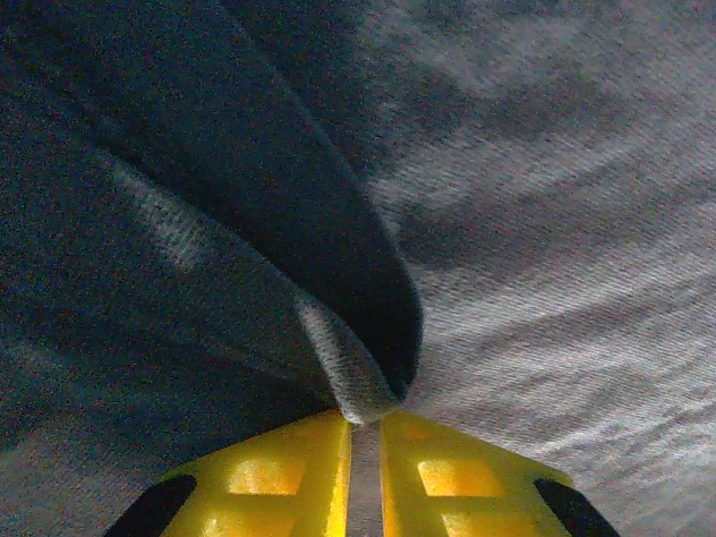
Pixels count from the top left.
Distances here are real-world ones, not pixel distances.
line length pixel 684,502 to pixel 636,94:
0.157m
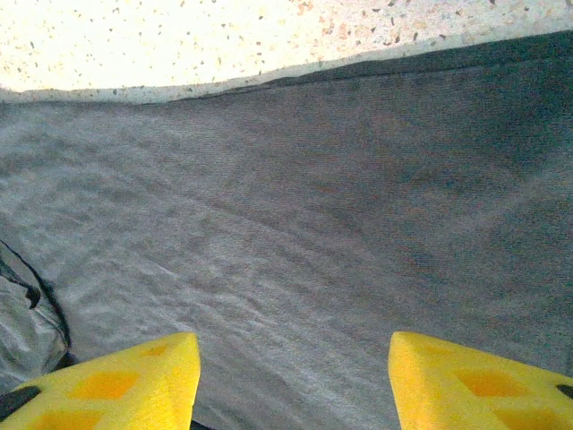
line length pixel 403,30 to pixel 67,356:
0.394m
